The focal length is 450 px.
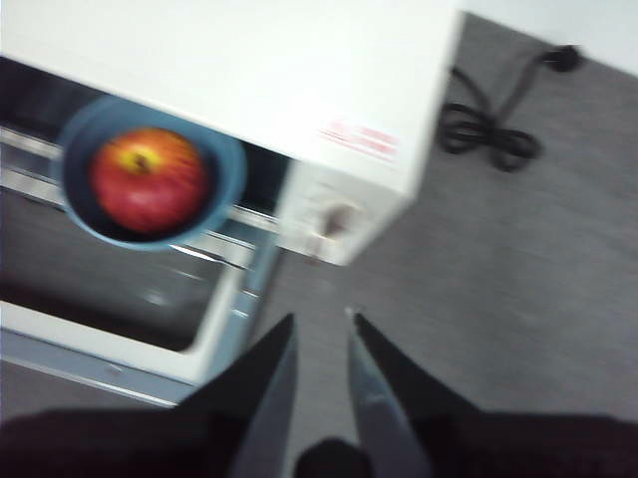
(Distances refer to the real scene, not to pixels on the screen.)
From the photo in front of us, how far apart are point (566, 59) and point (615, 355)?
0.371 m

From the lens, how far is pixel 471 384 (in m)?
0.451

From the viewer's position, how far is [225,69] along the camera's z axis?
262 mm

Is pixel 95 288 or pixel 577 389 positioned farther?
pixel 577 389

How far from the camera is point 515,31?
2.023 ft

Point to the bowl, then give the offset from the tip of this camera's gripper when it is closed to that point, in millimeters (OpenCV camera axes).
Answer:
(228, 164), offset (-70, -78, 185)

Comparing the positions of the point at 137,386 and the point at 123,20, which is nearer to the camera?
the point at 123,20

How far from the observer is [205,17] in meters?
0.270

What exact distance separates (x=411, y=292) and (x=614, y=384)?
24.5 cm

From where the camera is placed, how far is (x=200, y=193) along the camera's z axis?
31.2 cm

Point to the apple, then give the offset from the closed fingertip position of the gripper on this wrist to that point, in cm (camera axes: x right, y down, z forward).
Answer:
[150,183], offset (-11.3, -6.0, 15.5)

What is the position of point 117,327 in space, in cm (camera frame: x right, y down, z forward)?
(-18.5, 7.9, 39.9)

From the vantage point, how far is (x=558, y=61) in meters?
0.588

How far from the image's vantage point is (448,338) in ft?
1.513

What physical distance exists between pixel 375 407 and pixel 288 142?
0.188m

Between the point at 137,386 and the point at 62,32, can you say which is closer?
the point at 62,32

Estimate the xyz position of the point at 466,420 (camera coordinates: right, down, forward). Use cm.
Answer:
(1.8, 2.3, 5.8)

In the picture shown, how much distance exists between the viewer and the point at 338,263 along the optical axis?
43.2 cm

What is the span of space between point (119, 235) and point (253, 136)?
116mm
